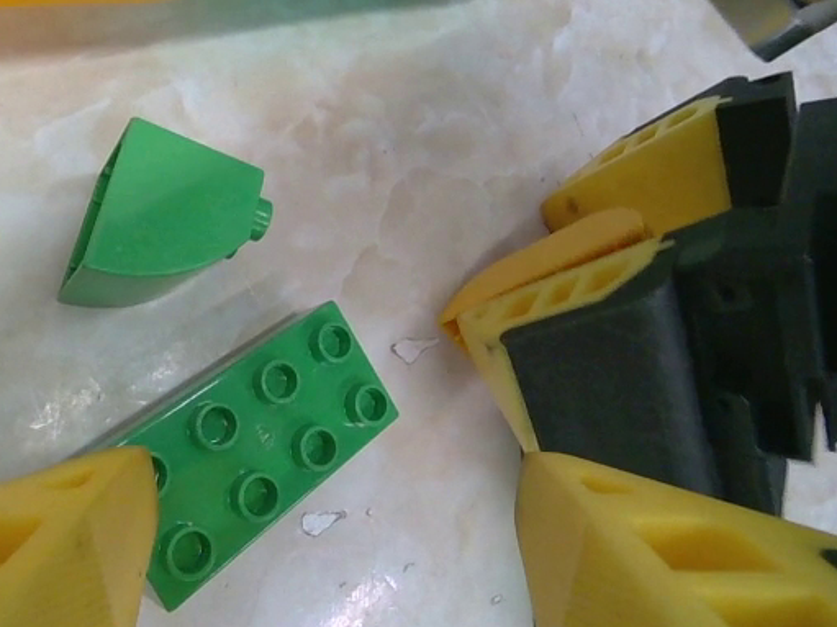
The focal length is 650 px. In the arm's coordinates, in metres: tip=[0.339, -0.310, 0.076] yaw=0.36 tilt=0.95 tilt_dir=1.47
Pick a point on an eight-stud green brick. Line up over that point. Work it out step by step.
Eight-stud green brick: pixel (262, 447)
Going straight down, the gripper lands at: (232, 484)
Gap right in the picture ≈ 0.006 m
Gap up in the picture ≈ 0.007 m
Picture right, in the arm's axes = (cos(yaw), sin(yaw)) = (cos(0.36), sin(0.36)) = (0.936, 0.352)
Picture up, in the arm's axes = (-sin(yaw), cos(yaw)) = (-0.352, 0.936)
Move = gap right × picture right + gap up × picture up = 0.006 × (0.936, 0.352) + 0.007 × (-0.352, 0.936) = (0.003, 0.009) m
Target = tip + move = (0.339, -0.310) + (0.003, 0.009) = (0.342, -0.301) m
Length of the move = √(0.003² + 0.009²) = 0.009 m
Already lined up (within 0.02 m)? 0.009 < 0.02, so yes
